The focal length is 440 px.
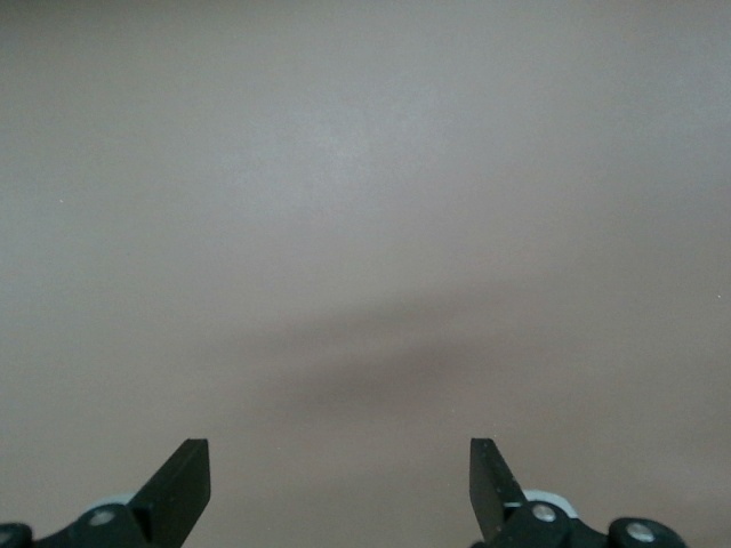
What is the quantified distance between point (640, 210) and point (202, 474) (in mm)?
587

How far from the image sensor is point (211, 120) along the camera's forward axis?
520 millimetres

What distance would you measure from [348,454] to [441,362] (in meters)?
0.17

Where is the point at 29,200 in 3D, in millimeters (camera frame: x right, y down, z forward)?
(-408, -94, 526)

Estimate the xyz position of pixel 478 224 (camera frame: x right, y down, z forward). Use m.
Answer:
(0.135, -0.068, 0.548)

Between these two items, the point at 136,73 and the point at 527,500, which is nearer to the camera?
the point at 527,500

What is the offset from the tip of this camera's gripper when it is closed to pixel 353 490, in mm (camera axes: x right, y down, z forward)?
(-11, 223, 430)

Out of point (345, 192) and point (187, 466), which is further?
point (345, 192)

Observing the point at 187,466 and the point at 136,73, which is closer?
the point at 187,466

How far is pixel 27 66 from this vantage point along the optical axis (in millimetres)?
505

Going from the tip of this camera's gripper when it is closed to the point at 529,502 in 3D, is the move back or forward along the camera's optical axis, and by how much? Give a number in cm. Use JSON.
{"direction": "back", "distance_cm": 5.7}

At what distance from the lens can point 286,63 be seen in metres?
0.51

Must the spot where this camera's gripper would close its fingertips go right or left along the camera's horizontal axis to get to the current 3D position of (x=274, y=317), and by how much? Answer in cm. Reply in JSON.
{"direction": "left", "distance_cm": 10.8}

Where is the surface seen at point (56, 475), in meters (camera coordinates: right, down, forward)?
(-0.411, 0.259, 0.577)

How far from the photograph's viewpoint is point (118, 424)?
57.1 cm

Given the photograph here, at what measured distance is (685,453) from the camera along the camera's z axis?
0.60 meters

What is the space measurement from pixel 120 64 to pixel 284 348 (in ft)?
1.27

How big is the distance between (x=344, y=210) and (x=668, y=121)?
41.2 cm

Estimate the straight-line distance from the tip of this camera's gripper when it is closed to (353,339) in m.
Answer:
0.40

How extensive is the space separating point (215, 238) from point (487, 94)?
371 millimetres

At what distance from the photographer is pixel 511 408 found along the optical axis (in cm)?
58.5

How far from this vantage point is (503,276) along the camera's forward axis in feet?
1.83

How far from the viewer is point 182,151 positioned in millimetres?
524

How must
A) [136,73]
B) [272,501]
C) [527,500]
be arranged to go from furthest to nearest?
[272,501] → [136,73] → [527,500]

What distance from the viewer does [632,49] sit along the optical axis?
20.62 inches

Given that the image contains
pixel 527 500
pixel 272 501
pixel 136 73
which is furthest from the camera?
pixel 272 501

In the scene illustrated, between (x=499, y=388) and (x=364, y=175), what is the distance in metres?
0.33
